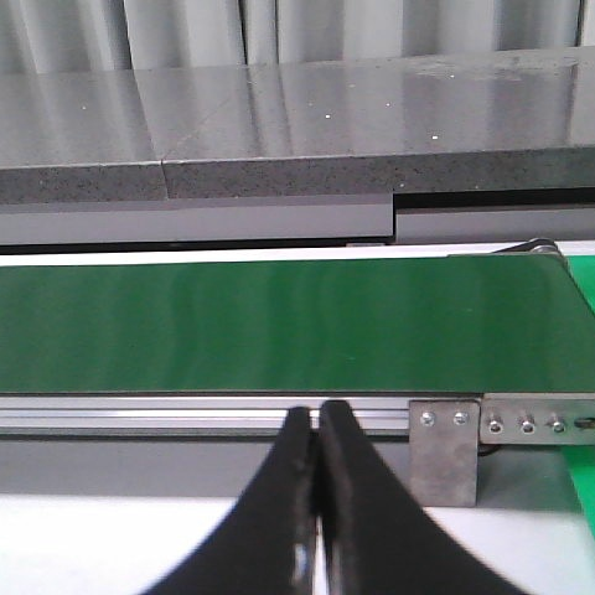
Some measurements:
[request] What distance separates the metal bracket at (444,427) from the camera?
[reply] 11.1 inches
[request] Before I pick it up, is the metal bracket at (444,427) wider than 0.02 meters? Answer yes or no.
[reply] Yes
